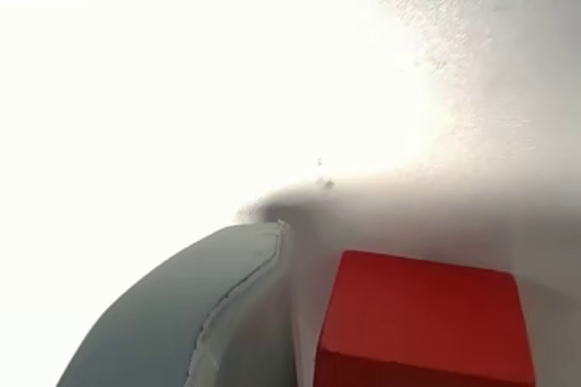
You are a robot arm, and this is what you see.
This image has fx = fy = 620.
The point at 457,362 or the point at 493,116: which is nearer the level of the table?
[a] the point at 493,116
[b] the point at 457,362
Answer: a
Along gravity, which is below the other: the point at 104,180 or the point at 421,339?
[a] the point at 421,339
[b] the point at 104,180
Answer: b
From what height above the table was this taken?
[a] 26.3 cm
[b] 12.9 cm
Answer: b
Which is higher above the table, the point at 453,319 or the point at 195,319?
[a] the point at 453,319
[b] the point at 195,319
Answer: b
